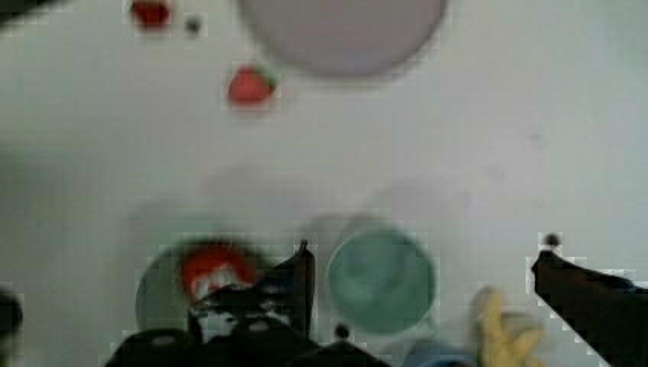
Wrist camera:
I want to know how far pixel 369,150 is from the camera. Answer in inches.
21.7 inches

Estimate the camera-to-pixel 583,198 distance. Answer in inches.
21.7 inches

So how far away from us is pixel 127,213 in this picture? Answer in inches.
21.5 inches

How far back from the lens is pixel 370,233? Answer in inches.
21.5 inches

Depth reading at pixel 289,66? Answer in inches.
21.9 inches

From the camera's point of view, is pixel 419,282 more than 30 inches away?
nope

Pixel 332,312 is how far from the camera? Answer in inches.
21.1 inches

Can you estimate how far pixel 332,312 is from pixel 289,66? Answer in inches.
11.4 inches

